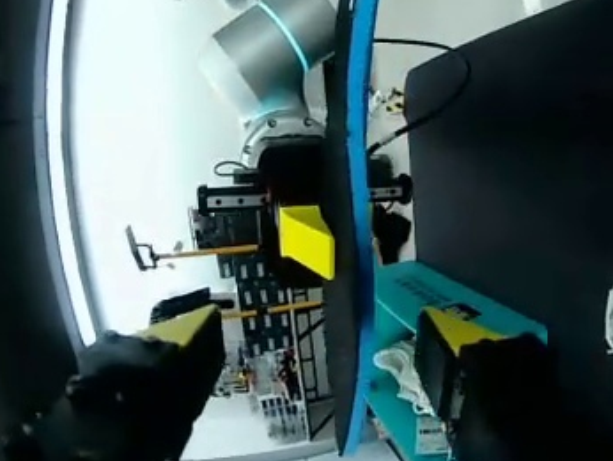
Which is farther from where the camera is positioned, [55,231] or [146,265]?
[55,231]

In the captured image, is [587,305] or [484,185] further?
[484,185]

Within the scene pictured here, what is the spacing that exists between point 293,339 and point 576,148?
2.972 metres

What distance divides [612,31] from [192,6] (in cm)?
323.1

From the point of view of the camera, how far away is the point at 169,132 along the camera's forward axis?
2.848 meters

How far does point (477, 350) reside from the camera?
0.083m

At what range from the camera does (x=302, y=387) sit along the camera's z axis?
125.78 inches

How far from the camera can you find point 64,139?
8.706 ft

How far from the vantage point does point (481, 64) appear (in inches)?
18.93

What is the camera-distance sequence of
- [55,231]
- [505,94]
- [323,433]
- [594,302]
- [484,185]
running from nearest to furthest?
[594,302]
[505,94]
[484,185]
[55,231]
[323,433]

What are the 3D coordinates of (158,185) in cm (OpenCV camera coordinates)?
(-122.6, -34.9, 291.1)

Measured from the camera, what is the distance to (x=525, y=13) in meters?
1.080

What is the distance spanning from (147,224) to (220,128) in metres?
1.012

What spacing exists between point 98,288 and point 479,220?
10.724 feet

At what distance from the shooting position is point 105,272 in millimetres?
2950

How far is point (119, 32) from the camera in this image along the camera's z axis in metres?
2.578

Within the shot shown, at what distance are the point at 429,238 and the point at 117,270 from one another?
2.957m

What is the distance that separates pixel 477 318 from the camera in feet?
1.639

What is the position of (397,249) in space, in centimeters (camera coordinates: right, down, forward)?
(63.1, 13.7, 254.9)

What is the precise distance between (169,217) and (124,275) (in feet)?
2.232

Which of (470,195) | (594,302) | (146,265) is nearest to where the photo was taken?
(594,302)

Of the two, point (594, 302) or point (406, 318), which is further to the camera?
point (406, 318)

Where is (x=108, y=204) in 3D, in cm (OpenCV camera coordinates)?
(-167.4, -17.4, 285.4)
